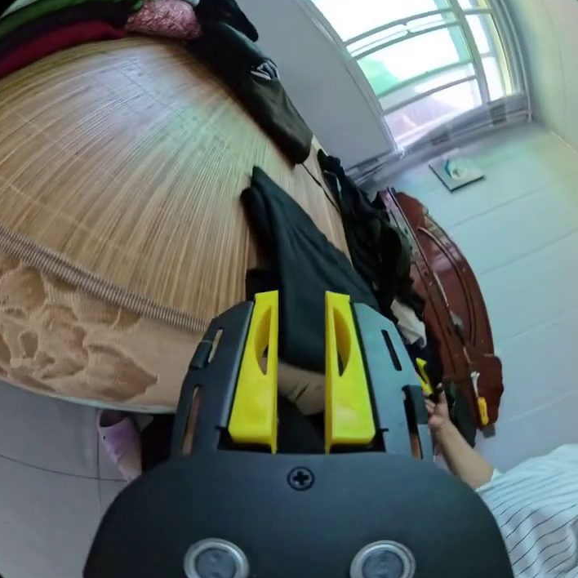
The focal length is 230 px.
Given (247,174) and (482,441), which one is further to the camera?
(482,441)

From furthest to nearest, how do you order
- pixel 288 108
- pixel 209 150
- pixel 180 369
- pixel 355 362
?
pixel 288 108 > pixel 209 150 > pixel 180 369 > pixel 355 362

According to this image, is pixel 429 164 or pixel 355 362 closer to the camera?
pixel 355 362

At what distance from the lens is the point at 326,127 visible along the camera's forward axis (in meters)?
2.239

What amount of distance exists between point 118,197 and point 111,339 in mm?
137

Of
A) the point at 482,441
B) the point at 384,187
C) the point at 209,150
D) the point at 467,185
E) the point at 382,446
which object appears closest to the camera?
the point at 382,446

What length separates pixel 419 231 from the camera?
2.106 metres

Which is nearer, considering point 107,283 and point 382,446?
point 382,446

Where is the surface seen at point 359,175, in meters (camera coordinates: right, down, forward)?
(0.884, -1.461, 2.666)

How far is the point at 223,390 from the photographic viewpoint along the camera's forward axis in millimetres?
71

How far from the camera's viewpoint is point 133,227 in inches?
7.63

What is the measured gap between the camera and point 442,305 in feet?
5.172

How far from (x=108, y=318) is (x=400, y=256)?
1051 millimetres

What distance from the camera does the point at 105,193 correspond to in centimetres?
17.4

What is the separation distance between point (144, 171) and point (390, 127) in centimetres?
311.6

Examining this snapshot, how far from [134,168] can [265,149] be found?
0.461 meters

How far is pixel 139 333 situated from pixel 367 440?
200 mm

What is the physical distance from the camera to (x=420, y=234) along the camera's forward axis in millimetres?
2080

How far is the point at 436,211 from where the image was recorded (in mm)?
2125

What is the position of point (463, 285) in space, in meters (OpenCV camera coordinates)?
(1.490, -0.049, 1.636)

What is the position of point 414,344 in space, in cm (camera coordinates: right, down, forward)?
(64.4, 28.3, 105.7)

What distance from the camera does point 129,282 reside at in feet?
0.567

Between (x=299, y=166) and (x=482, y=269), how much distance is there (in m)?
1.885
